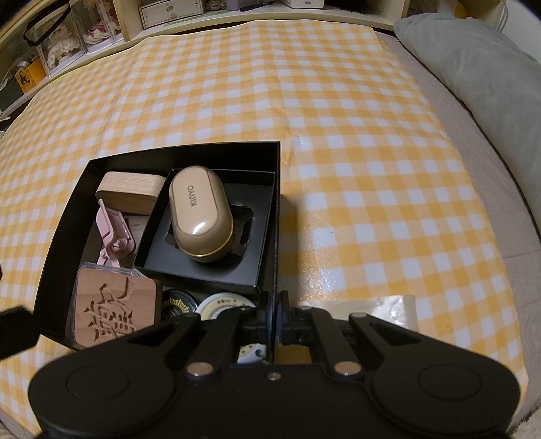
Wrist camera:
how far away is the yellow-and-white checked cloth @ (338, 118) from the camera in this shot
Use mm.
Maybe 287mm.
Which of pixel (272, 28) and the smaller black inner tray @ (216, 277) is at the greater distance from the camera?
Pixel (272, 28), I'd say.
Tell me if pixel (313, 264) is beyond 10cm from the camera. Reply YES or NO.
YES
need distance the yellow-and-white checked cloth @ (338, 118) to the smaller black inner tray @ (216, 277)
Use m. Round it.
It's about 0.24m.
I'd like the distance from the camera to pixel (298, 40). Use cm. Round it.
Close to 38cm.
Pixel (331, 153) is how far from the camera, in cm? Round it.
Pixel (331, 153) sits about 26cm away.
